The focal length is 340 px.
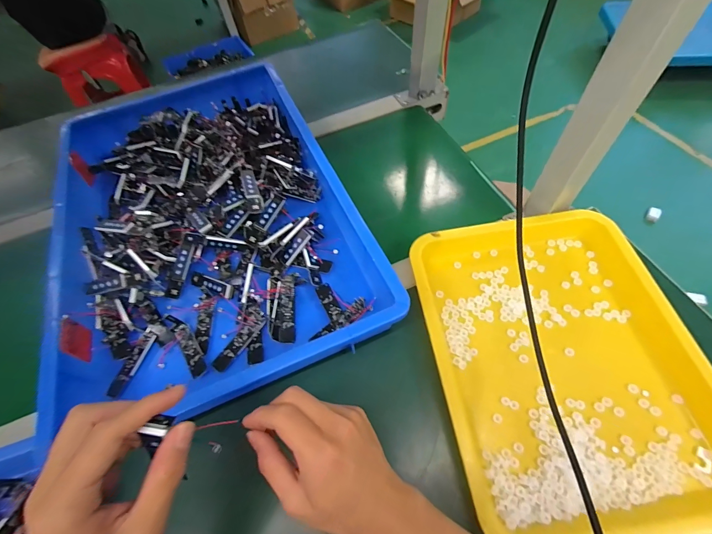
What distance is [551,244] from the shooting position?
1.474 ft

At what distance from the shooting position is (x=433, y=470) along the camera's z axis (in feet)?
1.125

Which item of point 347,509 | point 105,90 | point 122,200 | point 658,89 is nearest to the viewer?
point 347,509

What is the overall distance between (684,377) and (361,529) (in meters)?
0.362

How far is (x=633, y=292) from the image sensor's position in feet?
1.305

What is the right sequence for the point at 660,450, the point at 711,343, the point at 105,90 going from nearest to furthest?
the point at 660,450, the point at 711,343, the point at 105,90

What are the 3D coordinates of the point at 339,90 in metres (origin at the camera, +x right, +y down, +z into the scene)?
(-0.043, -0.459, 0.886)

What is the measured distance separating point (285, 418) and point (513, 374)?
10.20 inches

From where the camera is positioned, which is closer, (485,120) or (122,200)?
(122,200)

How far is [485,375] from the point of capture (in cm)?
37.1

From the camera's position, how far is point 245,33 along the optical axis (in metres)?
2.323

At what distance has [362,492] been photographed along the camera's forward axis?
0.235 m

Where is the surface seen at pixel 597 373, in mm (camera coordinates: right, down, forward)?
(259, 114, 365)

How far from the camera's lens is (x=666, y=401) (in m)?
0.346

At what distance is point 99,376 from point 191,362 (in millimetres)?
100

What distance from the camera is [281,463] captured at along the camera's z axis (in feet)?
0.811

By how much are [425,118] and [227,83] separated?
0.373 metres

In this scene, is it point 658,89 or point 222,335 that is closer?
point 222,335

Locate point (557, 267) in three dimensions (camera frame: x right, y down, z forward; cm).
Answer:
(25.5, 0.1, 42.9)

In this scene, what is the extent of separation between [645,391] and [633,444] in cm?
5.9

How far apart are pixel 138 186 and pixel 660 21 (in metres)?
0.622

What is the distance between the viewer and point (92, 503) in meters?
0.179
